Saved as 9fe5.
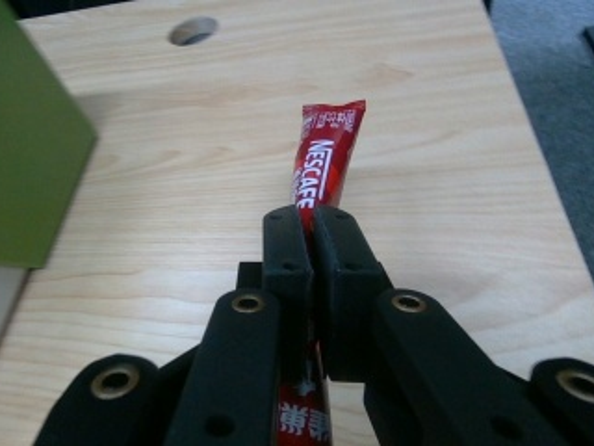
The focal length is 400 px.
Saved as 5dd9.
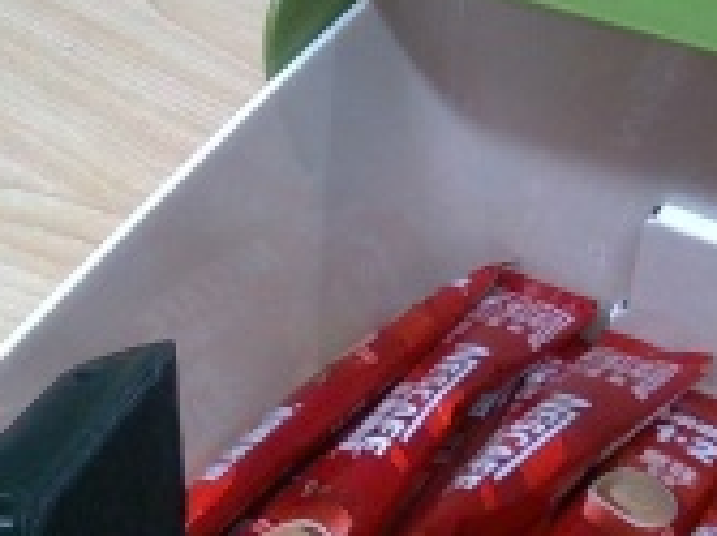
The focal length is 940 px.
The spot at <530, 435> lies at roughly 17 cm from the camera.
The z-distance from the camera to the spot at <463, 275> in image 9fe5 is 20 cm.
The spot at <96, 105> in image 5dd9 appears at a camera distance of 35 cm.
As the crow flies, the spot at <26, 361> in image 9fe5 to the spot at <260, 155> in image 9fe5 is 18 cm.
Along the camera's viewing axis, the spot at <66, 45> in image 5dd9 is 38 cm out.
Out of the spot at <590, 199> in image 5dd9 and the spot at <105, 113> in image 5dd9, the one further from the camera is the spot at <105, 113> in image 5dd9.
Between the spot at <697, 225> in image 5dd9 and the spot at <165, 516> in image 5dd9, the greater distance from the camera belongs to the spot at <697, 225> in image 5dd9.
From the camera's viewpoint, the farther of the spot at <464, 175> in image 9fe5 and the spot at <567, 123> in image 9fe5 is the spot at <567, 123> in image 9fe5.
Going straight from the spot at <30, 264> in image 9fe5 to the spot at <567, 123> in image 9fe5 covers 127 cm.
